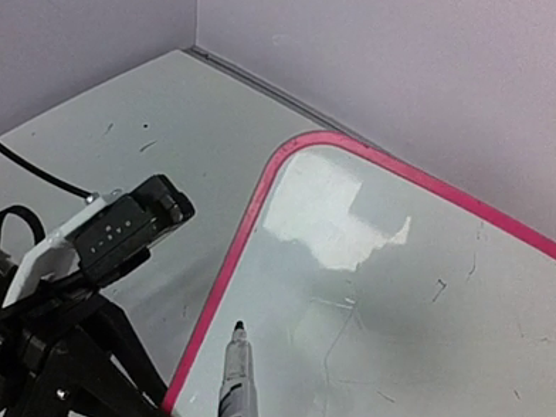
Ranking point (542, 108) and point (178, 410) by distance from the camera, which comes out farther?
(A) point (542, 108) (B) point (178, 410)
(A)

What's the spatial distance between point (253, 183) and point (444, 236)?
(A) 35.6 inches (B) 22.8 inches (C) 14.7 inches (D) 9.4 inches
(C)

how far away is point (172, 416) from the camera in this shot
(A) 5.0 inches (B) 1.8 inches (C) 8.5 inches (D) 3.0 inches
(C)

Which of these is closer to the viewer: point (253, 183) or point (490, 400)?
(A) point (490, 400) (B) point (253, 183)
(A)

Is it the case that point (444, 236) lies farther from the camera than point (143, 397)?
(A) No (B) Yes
(A)

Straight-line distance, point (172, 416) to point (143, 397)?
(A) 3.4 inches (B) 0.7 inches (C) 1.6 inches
(B)

